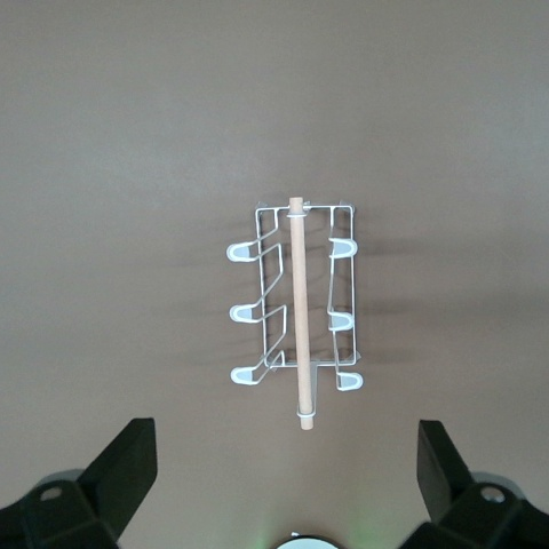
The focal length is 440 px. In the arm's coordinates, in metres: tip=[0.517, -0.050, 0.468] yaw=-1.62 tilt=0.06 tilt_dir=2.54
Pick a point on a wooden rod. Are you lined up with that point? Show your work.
Wooden rod: pixel (296, 212)
Going straight down, the gripper lands at: (319, 275)
Error right in the image ≈ -0.015 m
Error up in the image ≈ 0.088 m
Image right, in the arm's axes = (cos(yaw), sin(yaw)) = (cos(-1.62), sin(-1.62)) = (-0.049, -0.999)
Image up, in the arm's axes = (-sin(yaw), cos(yaw)) = (0.999, -0.049)
Move = error right * image right + error up * image up = -0.015 * (-0.049, -0.999) + 0.088 * (0.999, -0.049) = (0.089, 0.011) m
Goal = tip + move = (0.517, -0.050) + (0.089, 0.011) = (0.606, -0.039) m
Distance to move = sqrt(0.089^2 + 0.011^2) = 0.090 m
Lined up (within 0.02 m)? 0.090 >= 0.02, so no
